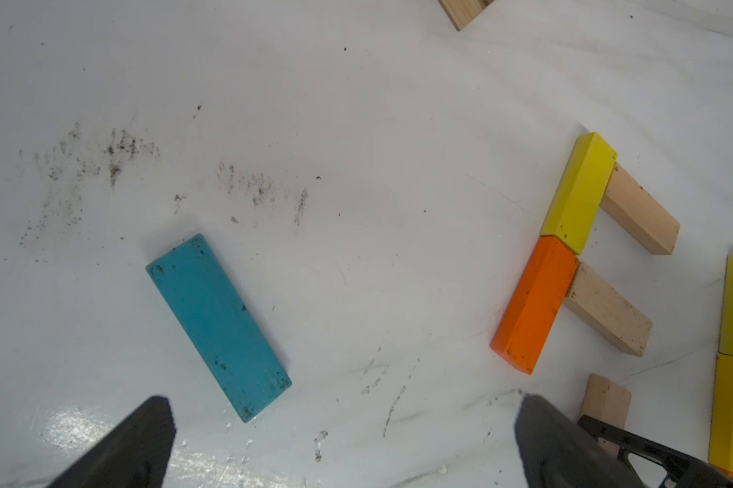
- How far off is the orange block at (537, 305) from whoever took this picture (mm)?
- 251 mm.
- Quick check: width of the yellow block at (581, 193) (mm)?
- 34 mm.
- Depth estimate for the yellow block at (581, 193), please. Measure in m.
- 0.273 m.
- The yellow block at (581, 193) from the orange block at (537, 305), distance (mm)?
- 89 mm.
